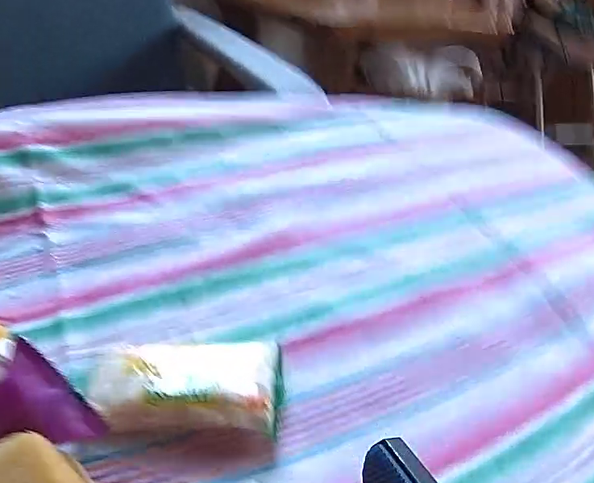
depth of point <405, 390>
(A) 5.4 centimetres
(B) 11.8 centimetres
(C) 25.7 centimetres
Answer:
C
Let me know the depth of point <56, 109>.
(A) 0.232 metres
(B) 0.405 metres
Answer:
B
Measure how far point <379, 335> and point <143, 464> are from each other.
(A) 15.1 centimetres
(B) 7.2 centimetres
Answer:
A
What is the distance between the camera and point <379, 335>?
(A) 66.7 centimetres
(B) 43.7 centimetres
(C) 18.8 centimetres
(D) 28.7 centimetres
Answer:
D
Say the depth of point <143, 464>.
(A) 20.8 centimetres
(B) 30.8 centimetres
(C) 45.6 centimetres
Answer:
A
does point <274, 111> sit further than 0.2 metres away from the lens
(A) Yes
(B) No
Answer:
A
